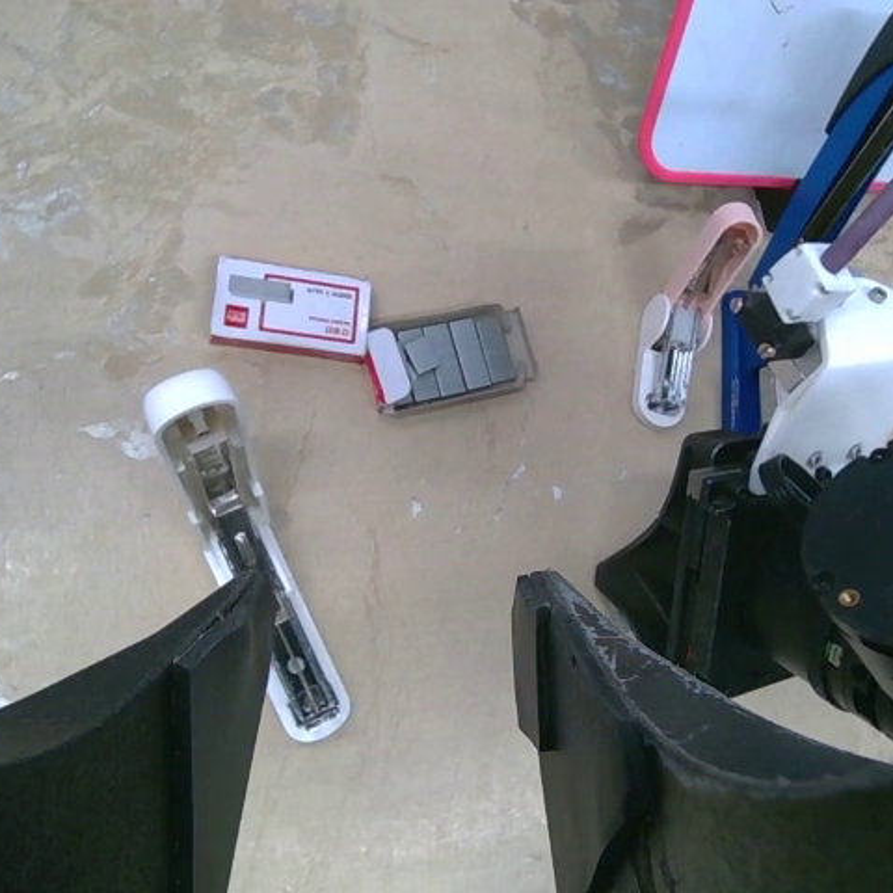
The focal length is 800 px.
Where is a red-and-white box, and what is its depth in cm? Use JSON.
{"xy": [293, 311], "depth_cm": 35.5}
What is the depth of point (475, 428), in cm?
38.7
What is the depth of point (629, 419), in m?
0.41
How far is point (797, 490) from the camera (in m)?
0.26
